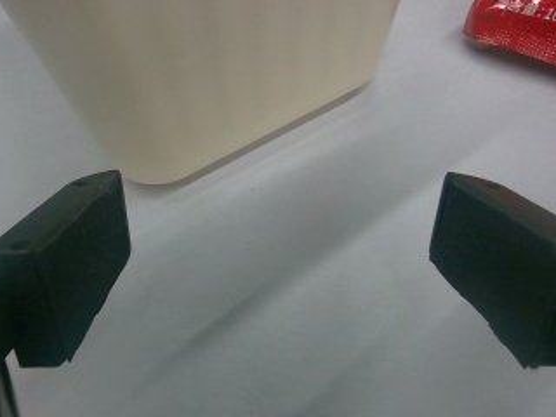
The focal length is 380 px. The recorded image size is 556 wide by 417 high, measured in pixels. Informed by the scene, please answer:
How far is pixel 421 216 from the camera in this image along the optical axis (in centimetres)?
13.9

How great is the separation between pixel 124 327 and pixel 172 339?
0.054 feet

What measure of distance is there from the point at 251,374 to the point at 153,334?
0.107 feet

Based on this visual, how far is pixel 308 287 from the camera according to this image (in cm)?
12.4

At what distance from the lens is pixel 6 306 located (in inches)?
2.47

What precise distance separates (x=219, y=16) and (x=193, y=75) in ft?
0.059

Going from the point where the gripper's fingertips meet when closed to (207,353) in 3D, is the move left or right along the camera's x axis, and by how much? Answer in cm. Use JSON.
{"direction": "left", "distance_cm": 2.5}

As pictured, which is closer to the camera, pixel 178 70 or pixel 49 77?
pixel 178 70

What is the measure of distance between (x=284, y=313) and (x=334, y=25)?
9.8 cm

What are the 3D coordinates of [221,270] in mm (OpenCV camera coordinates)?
(-19, 21, 127)

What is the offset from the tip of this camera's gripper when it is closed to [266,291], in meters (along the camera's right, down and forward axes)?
(-0.008, 0.021, 0.011)

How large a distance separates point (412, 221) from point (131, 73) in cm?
10.4

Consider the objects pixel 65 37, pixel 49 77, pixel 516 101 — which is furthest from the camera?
pixel 49 77

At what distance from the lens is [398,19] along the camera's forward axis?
21.4 centimetres

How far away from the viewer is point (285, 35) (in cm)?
11.9

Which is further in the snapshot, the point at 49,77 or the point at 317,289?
the point at 49,77

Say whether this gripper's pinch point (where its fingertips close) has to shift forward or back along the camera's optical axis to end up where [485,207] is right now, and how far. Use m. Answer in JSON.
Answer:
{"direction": "back", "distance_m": 0.032}

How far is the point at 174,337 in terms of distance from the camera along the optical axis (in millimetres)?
114

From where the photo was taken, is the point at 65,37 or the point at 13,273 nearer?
the point at 13,273

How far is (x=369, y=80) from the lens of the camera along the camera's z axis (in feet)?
0.603

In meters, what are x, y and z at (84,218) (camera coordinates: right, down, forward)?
(-0.040, 0.002, 0.076)

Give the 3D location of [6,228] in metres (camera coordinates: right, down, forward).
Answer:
(-0.107, 0.008, 0.141)

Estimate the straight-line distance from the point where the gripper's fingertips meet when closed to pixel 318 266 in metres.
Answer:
0.023

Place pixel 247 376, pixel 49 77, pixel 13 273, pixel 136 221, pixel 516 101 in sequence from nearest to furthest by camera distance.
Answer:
1. pixel 13 273
2. pixel 247 376
3. pixel 136 221
4. pixel 516 101
5. pixel 49 77

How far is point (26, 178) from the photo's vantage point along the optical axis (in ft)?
0.510

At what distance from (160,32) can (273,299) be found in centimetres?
8.4

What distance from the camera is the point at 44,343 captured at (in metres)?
0.065
